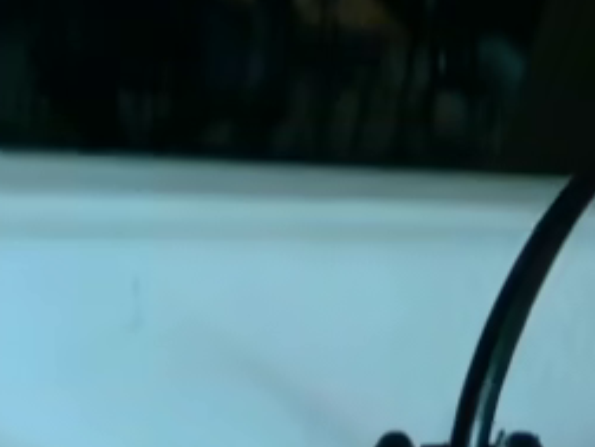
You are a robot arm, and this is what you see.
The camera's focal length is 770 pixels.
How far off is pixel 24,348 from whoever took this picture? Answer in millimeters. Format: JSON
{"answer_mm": 476}
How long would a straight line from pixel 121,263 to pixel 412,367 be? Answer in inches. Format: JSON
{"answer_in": 9.4}
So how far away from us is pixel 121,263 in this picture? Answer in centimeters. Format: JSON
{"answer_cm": 46.7}
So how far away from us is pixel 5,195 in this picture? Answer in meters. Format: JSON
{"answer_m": 0.440}
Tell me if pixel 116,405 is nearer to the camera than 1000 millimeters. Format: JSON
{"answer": true}
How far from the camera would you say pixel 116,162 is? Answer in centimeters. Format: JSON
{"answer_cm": 49.0}
